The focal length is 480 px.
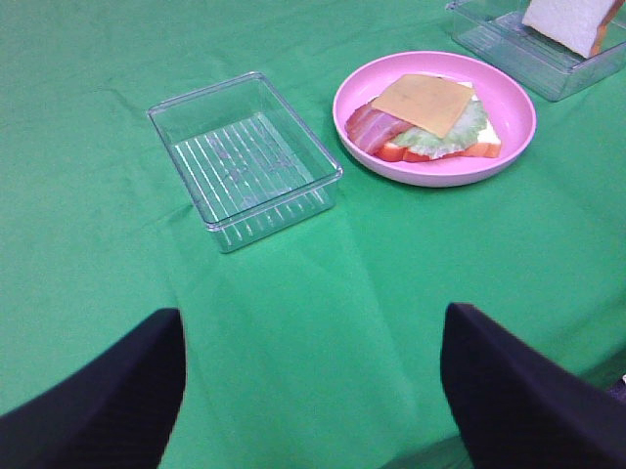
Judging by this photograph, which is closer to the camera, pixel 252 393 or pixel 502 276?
pixel 252 393

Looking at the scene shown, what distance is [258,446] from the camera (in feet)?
1.090

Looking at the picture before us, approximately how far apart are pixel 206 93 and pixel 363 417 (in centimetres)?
36.5

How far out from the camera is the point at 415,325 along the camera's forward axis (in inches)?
15.17

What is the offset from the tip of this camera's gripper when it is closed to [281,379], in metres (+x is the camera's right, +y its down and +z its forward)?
(-0.022, 0.093, 0.241)

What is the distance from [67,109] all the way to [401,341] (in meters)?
0.484

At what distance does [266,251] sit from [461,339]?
34.1cm

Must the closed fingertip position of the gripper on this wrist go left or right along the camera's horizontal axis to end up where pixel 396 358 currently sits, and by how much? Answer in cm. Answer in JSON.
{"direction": "right", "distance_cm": 6.5}

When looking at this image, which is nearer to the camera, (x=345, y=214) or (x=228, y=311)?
(x=228, y=311)

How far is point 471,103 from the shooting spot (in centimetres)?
52.4

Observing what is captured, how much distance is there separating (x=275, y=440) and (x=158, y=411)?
0.259 metres

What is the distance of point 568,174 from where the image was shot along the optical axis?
0.486 meters

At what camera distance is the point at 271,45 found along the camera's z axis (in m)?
0.673

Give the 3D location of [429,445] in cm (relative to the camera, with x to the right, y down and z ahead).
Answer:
(8.0, 15.7, 33.0)

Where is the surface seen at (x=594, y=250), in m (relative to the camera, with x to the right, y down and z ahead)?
(0.247, 0.033, 0.426)

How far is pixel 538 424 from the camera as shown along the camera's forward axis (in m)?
0.076

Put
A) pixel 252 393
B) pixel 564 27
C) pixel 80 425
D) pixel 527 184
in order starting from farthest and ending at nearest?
pixel 564 27
pixel 527 184
pixel 252 393
pixel 80 425

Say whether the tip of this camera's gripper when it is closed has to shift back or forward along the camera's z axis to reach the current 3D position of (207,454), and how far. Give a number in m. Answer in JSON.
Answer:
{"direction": "forward", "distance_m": 0.210}

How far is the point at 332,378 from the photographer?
360 millimetres

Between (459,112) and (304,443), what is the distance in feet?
1.165

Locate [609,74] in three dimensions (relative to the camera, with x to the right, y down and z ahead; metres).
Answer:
(0.360, -0.167, 0.588)

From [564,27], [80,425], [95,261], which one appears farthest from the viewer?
[564,27]

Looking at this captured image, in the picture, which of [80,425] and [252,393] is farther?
[252,393]

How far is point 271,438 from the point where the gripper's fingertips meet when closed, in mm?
249

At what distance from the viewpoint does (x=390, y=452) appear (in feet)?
1.073

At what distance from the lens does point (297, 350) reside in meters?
0.376

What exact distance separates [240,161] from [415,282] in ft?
0.747
